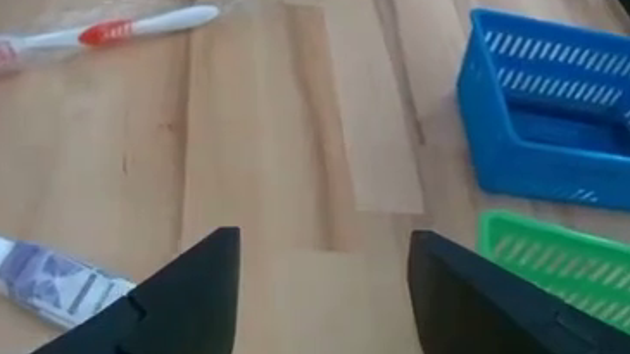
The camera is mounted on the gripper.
Which border of the image, right or left, is farther from the blue basket @ x=596, y=126?
A) left
B) right
A
Suppose the image were accidentally flipped top-to-bottom. On which side of centre would the blue basket @ x=596, y=126 then be, right or left?
A) right
B) left
A
